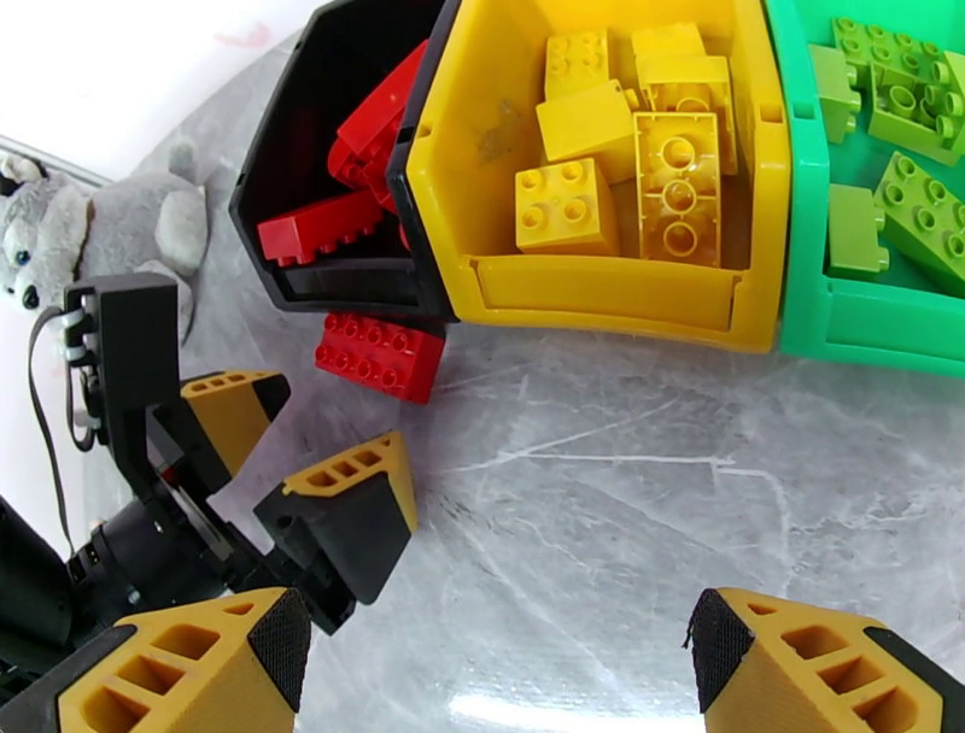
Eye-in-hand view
(1) Is the gripper more to the left than the green bin at <869, 326> is? Don't guess: give "absent" if it isn't shown.
Solution: Yes
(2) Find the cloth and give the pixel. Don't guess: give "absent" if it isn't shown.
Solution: absent
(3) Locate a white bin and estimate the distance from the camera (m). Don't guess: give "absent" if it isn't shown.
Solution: absent
(4) Is the yellow bin at <603, 302> right of the gripper or left of it? Don't guess: give "absent" if it isn't shown.
Solution: right
